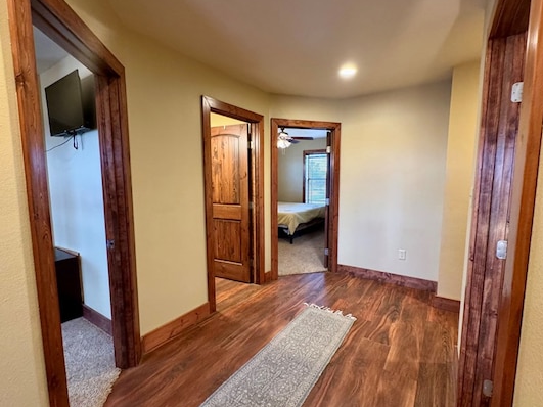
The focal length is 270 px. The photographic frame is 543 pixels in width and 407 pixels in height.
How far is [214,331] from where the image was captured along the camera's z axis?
7.87 feet

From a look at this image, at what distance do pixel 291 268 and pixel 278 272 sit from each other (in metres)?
0.26

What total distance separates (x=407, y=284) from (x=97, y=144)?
3492 mm

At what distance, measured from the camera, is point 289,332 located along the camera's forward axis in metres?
2.36

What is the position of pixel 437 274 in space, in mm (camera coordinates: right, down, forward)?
(1896, 814, 3057)

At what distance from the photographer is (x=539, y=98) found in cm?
59

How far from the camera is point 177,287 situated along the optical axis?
92.1 inches

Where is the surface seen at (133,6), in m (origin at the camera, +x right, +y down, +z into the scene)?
(-0.83, -1.18, 1.68)

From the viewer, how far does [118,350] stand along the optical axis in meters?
1.94

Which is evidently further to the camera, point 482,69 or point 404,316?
point 404,316

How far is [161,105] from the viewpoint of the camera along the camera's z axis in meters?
2.15

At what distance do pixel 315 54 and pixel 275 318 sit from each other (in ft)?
7.84

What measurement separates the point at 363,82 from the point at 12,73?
291 cm

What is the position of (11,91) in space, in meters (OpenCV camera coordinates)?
(-0.74, -0.32, 0.80)

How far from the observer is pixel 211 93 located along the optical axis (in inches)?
102

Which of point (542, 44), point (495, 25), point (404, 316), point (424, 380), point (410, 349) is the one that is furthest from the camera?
point (404, 316)

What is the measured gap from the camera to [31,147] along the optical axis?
0.87 meters

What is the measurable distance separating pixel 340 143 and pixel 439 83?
4.07ft

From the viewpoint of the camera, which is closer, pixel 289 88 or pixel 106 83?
pixel 106 83

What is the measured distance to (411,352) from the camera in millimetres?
2068

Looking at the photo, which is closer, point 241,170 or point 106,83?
point 106,83

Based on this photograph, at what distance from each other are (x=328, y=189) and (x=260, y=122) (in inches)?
52.5

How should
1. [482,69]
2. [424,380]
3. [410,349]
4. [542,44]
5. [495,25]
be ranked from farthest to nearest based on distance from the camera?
[410,349] > [424,380] > [482,69] > [495,25] > [542,44]
